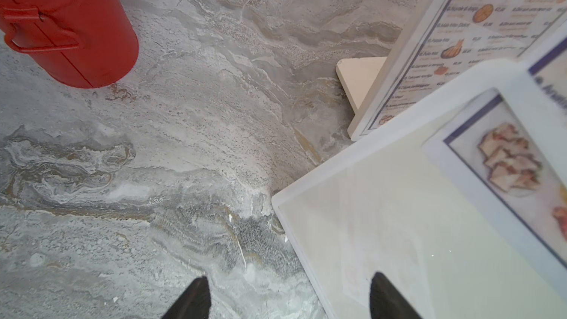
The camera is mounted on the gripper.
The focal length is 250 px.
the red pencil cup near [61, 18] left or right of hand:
Left.
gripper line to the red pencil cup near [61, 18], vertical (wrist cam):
Up by 80 mm.
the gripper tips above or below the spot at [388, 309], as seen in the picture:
Above.
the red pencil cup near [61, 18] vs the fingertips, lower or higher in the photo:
Higher.
